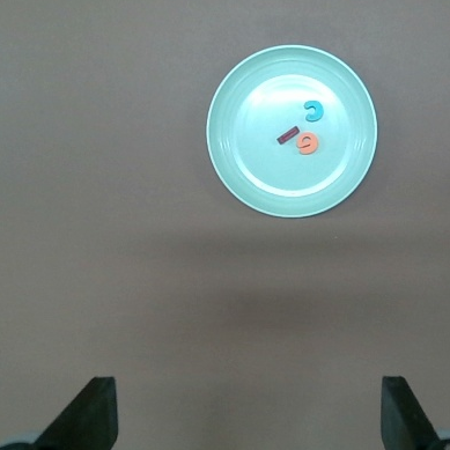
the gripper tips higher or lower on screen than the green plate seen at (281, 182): Lower
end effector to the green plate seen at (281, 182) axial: 15.4 inches
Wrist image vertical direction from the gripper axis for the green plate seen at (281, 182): Up
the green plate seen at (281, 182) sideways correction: Right by 0.5 inches
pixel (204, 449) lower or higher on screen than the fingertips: Lower
